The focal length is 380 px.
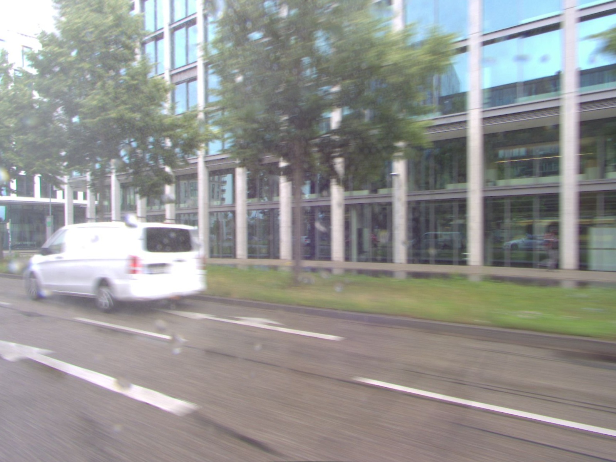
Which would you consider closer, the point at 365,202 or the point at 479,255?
the point at 479,255

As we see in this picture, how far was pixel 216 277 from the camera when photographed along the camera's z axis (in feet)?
27.8

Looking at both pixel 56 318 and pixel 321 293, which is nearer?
pixel 56 318

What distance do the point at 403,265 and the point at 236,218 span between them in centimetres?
1222

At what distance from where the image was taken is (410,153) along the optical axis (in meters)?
10.1

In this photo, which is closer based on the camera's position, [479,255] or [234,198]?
[479,255]

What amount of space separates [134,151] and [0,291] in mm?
7429

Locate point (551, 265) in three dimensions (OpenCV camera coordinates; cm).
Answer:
(998, 134, 1541)

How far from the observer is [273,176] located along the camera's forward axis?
12.1 m

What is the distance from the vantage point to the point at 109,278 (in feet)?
25.4

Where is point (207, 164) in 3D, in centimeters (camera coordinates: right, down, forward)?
(-739, -468, 2803)

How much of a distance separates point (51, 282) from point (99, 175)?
7.77 m

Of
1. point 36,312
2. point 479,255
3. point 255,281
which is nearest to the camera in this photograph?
point 36,312

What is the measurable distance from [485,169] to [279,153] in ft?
49.1

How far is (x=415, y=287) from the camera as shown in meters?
11.3

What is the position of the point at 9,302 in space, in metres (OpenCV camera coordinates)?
(-7.04, 1.61, 8.91)

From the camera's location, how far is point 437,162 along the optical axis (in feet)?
102

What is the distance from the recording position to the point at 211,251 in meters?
8.43

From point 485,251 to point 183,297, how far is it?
18.3 metres

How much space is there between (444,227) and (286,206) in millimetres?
9547

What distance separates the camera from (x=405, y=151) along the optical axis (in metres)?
10.0

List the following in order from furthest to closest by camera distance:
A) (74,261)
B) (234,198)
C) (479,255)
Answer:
(234,198) → (479,255) → (74,261)

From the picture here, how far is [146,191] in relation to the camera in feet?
54.7
